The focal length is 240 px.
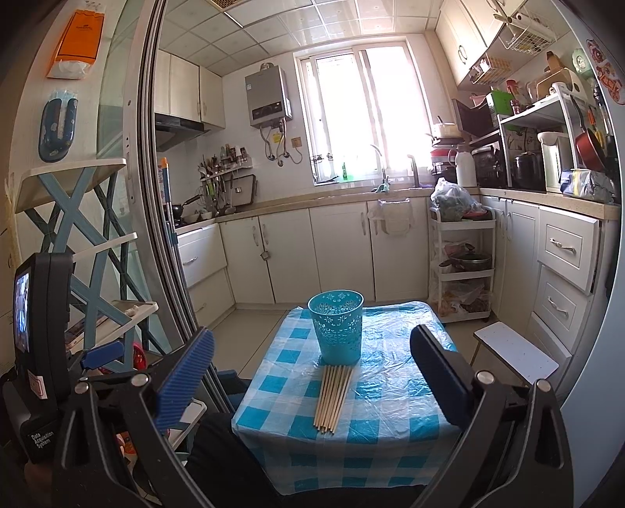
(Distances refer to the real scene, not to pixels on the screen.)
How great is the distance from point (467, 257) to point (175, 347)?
1.443 meters

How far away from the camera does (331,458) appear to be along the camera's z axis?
357 mm

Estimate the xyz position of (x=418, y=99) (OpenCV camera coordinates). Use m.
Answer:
(0.932, -1.436, 1.614)

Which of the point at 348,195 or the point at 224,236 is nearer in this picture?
the point at 348,195

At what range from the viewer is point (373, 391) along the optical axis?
0.452 m

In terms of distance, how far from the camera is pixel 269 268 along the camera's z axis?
1.736 m

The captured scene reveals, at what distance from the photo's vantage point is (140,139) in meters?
0.456

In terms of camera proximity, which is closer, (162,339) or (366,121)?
(162,339)

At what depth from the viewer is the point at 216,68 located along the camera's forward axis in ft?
5.458

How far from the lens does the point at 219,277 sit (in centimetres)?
173.5

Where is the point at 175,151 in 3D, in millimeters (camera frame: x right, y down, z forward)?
(-1320, -1066, 1866)

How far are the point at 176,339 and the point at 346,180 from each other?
180.8cm

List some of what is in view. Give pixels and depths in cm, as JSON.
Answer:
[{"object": "bench", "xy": [406, 414], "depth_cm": 36.4}, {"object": "holder", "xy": [338, 326], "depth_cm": 51.4}]

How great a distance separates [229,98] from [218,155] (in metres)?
0.638

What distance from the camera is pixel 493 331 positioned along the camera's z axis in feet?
2.390

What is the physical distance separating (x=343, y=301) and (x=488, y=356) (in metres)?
0.933

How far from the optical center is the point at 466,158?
3.946 ft

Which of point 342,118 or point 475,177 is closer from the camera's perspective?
point 475,177
